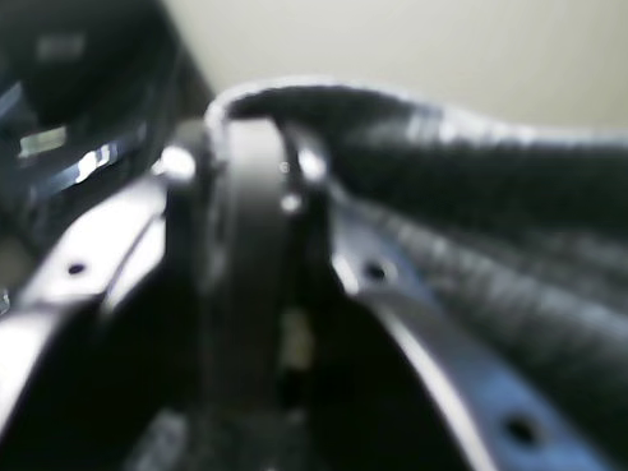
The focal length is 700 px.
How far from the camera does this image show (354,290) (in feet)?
0.28

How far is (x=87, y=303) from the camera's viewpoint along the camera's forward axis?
7.9 centimetres

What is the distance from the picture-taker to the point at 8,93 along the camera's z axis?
1163mm

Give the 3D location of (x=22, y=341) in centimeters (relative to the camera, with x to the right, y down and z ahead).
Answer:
(-3.2, 1.2, 7.2)

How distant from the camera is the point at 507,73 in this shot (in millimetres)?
533

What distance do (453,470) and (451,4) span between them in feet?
1.55

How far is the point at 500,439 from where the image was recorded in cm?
6.7

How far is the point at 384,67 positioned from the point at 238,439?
1.480 ft

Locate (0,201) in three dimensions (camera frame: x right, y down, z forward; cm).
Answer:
(-26.3, -2.8, 55.2)

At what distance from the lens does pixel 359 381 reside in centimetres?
8.5

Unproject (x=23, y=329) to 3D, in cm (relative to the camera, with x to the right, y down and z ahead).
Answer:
(-3.2, 1.1, 7.4)

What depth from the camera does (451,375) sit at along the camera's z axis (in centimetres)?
7.3

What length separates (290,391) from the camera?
0.335ft

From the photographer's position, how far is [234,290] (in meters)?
0.10
